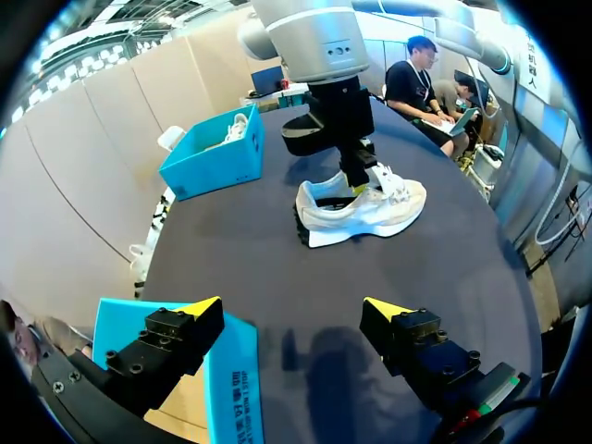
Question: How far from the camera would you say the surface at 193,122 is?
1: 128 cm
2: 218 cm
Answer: 2

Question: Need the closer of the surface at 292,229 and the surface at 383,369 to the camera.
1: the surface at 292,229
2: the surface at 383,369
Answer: 2

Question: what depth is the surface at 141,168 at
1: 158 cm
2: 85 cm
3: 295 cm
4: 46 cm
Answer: 1

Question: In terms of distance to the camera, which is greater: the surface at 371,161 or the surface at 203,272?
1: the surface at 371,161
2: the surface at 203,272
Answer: 2

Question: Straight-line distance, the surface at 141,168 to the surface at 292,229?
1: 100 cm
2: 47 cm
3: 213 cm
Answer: 3

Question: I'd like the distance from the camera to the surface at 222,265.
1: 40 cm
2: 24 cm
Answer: 1

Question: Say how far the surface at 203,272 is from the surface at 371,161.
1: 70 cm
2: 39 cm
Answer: 2

